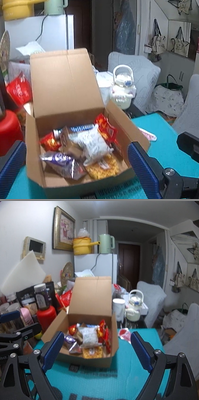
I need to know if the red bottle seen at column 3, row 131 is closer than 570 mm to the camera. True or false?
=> true
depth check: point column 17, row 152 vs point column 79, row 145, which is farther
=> point column 79, row 145
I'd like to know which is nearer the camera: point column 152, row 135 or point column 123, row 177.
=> point column 123, row 177
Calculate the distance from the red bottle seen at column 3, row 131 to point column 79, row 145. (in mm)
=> 194
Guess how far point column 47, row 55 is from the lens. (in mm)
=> 499
